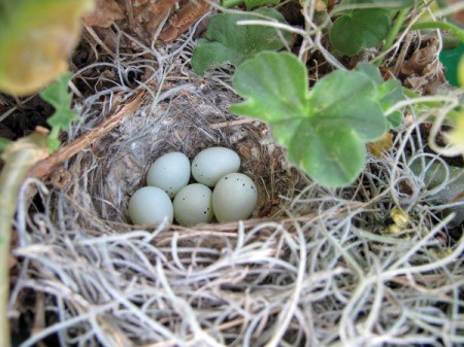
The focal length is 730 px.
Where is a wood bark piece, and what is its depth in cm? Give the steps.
Position in the image: (87, 138)
Opposite edges: (27, 176), (145, 95)
Size in the image = sqrt((145 - 27)^2 + (176 - 95)^2) = 143 px
Physical size: about 4.5 cm
Depth = focal length * physical size / size in the image = 730 * 4.5 / 143 = 23.0 cm
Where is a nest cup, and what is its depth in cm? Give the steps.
Position in the image: (185, 136)
Opposite edges: (69, 167), (282, 148)
Size in the image = sqrt((282 - 69)^2 + (167 - 148)^2) = 214 px
Physical size: about 7.7 cm
Depth = focal length * physical size / size in the image = 730 * 7.7 / 214 = 26.3 cm
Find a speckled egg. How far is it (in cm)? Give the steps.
Position in the image: (214, 165)
Opposite edges: (192, 174), (237, 155)
Size in the image = sqrt((237 - 192)^2 + (174 - 155)^2) = 49 px
Physical size: about 1.8 cm
Depth = focal length * physical size / size in the image = 730 * 1.8 / 49 = 26.8 cm
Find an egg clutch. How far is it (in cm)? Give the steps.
Position in the image: (197, 195)
Opposite edges: (129, 200), (254, 182)
Size in the image = sqrt((254 - 129)^2 + (200 - 182)^2) = 126 px
Physical size: about 4.5 cm
Depth = focal length * physical size / size in the image = 730 * 4.5 / 126 = 26.1 cm
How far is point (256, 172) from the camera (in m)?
0.27
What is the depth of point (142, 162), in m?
0.27
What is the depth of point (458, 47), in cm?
25.3
